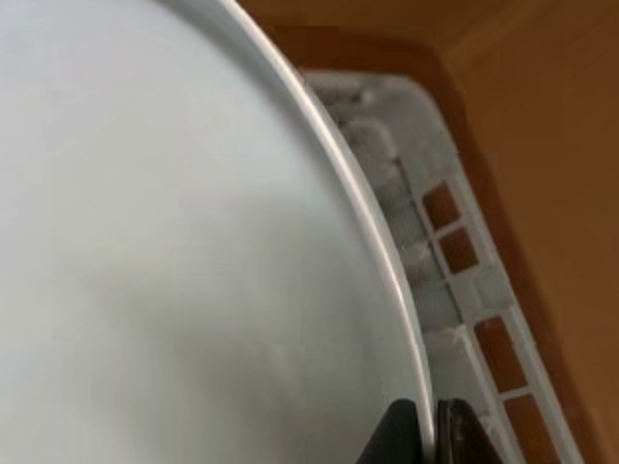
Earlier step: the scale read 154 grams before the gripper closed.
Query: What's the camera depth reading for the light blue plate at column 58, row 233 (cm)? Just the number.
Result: 14.6
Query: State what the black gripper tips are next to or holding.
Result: the rim of the pale round object
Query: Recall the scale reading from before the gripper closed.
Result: 154 grams
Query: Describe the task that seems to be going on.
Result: moving a plate with a gripper
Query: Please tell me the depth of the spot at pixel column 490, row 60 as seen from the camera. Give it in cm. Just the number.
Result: 58.9
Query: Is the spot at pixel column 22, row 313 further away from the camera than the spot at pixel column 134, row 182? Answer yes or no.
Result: Yes
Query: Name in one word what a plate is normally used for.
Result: serving
